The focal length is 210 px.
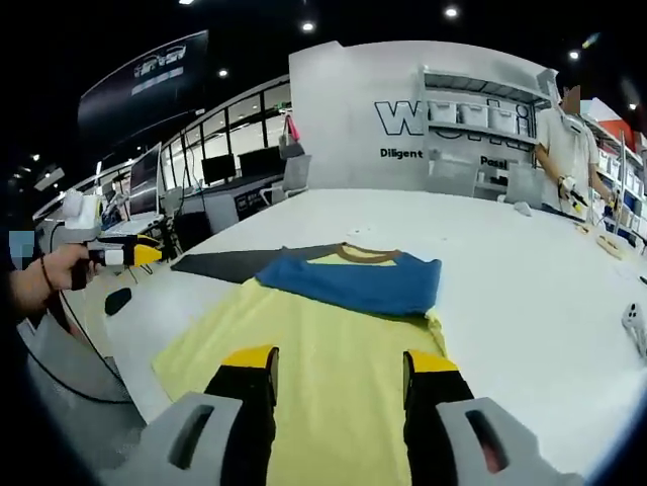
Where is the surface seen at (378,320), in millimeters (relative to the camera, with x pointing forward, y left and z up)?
(271, -56, -88)

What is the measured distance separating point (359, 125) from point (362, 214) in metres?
2.223

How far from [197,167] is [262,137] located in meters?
2.188

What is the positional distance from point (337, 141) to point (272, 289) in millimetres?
2622

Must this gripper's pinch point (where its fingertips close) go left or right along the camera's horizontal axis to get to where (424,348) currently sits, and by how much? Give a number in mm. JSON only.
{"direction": "right", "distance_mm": 91}

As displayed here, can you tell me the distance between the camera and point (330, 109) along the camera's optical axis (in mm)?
2291

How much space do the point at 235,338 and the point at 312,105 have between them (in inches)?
114.15

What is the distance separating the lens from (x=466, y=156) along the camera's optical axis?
2028mm

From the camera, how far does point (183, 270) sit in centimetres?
43.5

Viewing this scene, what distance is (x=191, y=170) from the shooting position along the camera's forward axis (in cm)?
416.4

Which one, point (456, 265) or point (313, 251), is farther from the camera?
point (313, 251)

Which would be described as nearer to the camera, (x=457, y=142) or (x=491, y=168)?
(x=491, y=168)

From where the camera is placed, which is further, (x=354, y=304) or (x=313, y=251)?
(x=313, y=251)

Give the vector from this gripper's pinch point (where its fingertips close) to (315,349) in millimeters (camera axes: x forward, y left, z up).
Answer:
(108, 36, -58)

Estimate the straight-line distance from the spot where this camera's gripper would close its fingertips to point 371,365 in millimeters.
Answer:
110

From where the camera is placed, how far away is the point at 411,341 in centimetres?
23.2

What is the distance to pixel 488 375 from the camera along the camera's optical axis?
0.166 m

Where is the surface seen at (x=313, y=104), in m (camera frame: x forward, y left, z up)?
(2.283, 0.298, 1.949)

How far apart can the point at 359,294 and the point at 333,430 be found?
0.204 m

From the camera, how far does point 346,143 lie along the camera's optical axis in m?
2.478

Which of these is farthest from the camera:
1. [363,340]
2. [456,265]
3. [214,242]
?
[214,242]

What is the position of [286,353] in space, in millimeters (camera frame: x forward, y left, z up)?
(232, 60, -119)

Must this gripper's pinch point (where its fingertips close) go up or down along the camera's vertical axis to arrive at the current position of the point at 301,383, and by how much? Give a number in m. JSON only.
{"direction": "down", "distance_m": 0.081}

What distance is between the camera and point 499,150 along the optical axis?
1799 mm

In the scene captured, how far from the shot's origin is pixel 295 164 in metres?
2.190

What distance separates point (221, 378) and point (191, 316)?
309mm

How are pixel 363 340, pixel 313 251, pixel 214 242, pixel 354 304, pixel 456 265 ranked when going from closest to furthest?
pixel 363 340 < pixel 354 304 < pixel 456 265 < pixel 313 251 < pixel 214 242
